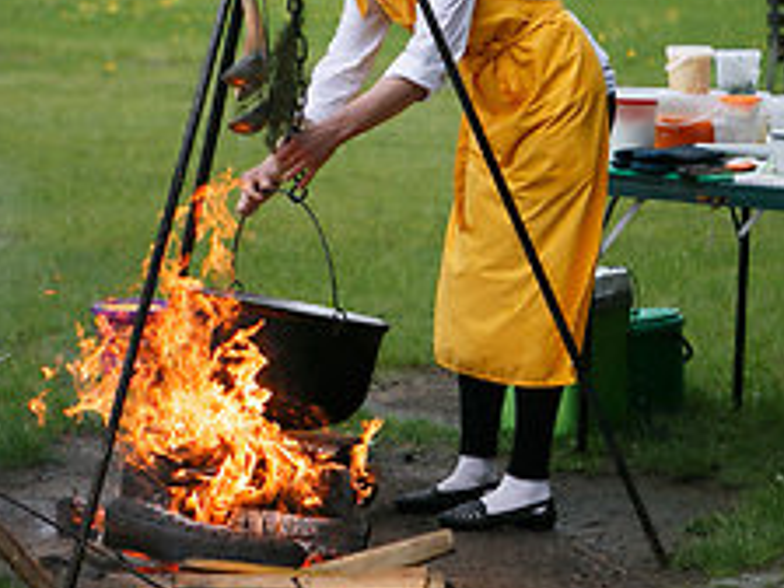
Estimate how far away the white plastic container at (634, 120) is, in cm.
628.9
